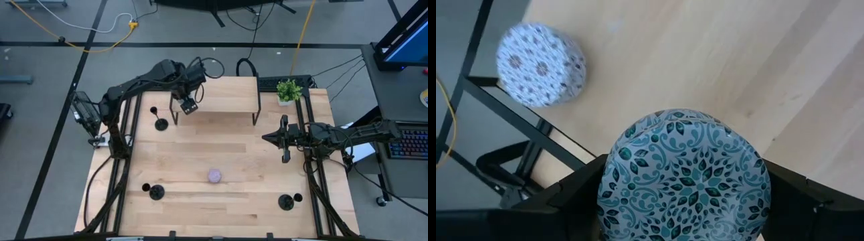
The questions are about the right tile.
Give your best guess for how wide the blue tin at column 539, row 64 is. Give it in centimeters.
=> about 6.7 cm
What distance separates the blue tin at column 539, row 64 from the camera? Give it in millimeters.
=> about 153 mm
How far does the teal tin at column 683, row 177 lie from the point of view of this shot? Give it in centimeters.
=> about 7.3 cm
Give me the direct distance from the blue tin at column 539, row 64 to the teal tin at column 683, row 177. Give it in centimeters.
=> about 13.4 cm
